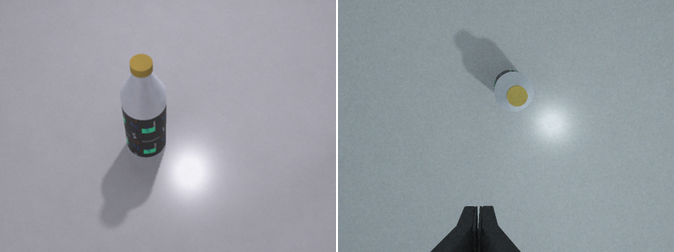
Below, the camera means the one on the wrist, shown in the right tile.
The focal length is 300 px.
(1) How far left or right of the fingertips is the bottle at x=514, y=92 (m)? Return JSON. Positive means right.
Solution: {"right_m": 0.040}
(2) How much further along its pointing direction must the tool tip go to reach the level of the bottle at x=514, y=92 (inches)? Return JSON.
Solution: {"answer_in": 11.3}
